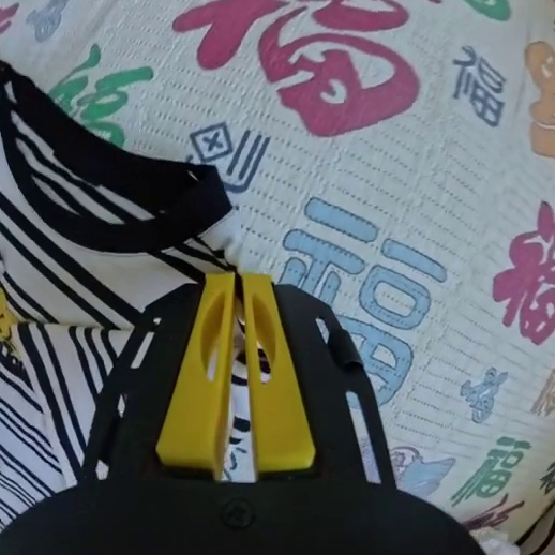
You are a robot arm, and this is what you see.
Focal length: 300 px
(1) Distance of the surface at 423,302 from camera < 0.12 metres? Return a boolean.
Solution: False
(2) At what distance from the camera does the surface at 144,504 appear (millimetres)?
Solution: Depth: 42 millimetres.
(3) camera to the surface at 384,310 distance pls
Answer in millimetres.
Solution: The camera is 197 millimetres from the surface at 384,310.
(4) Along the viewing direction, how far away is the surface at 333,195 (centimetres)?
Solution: 18.6 centimetres.
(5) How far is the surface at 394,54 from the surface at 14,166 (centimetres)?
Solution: The distance is about 30.0 centimetres.
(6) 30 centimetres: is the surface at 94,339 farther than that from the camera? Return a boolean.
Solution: False
